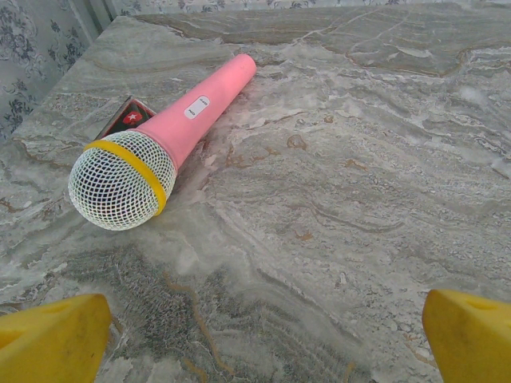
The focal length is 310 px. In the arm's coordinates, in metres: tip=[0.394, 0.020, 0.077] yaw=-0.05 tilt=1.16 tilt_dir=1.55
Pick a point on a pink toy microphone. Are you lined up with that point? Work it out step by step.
Pink toy microphone: pixel (172, 132)
Spot straight below the gripper: (272, 358)
Offset right in the image ≈ -0.057 m
Offset up in the image ≈ 0.115 m
Image right, in the arm's axes = (cos(yaw), sin(yaw)) = (cos(-0.05), sin(-0.05)) = (0.999, -0.050)
Image up, in the arm's axes = (-sin(yaw), cos(yaw)) = (0.050, 0.999)
Move = offset right × image right + offset up × image up = -0.057 × (0.999, -0.050) + 0.115 × (0.050, 0.999) = (-0.051, 0.118) m
New position = tip + move = (0.394, 0.020) + (-0.051, 0.118) = (0.343, 0.138) m
Length of the move = √((-0.051)² + 0.118²) = 0.129 m
Lined up (within 0.02 m)? 0.129 ≥ 0.02, so no
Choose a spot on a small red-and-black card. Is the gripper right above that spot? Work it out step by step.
Small red-and-black card: pixel (128, 118)
Spot straight below the gripper: (272, 358)
Offset right in the image ≈ -0.108 m
Offset up in the image ≈ 0.167 m
Image right, in the arm's axes = (cos(yaw), sin(yaw)) = (cos(-0.05), sin(-0.05)) = (0.999, -0.050)
Image up, in the arm's axes = (-sin(yaw), cos(yaw)) = (0.050, 0.999)
Move = offset right × image right + offset up × image up = -0.108 × (0.999, -0.050) + 0.167 × (0.050, 0.999) = (-0.100, 0.172) m
New position = tip + move = (0.394, 0.020) + (-0.100, 0.172) = (0.294, 0.192) m
Length of the move = √((-0.100)² + 0.172²) = 0.199 m
Lined up (within 0.02 m)? 0.199 ≥ 0.02, so no
